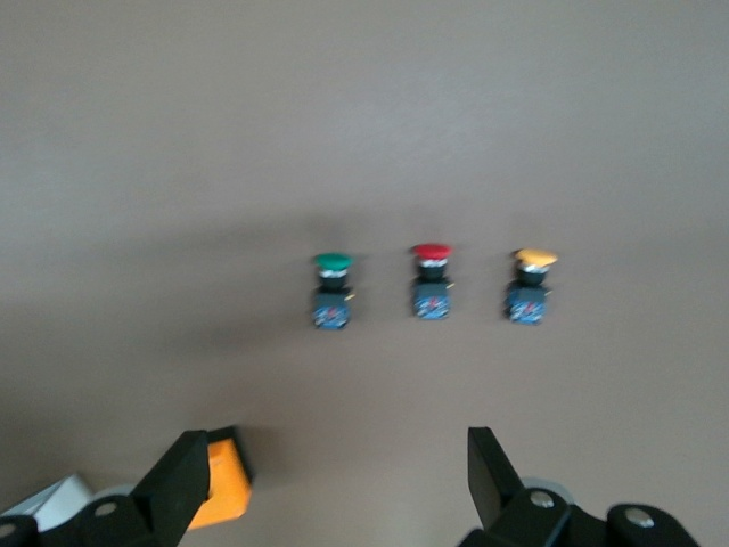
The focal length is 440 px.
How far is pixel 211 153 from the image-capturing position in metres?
0.460

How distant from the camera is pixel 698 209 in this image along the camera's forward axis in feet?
1.600

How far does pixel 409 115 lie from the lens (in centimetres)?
45.7

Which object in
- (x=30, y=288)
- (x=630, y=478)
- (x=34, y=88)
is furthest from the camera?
(x=630, y=478)

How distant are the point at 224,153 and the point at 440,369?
1.122ft

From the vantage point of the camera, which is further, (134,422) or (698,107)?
(134,422)

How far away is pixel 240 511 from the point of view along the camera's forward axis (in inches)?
19.26

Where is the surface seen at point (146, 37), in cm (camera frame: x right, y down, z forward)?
(-21.9, -23.6, 43.2)

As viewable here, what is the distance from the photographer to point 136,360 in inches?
20.04

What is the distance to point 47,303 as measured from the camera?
1.610 feet

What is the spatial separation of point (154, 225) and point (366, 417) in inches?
12.91

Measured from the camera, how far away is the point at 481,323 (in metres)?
0.512

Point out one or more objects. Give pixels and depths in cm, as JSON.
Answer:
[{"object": "yellow button", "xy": [532, 285], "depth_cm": 48.6}]

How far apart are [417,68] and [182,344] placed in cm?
39.7

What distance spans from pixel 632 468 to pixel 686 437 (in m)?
0.077

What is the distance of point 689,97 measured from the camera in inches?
18.11

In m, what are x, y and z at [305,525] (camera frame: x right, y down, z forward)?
(-0.080, 0.325, 0.568)

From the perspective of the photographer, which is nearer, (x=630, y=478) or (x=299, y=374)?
(x=299, y=374)
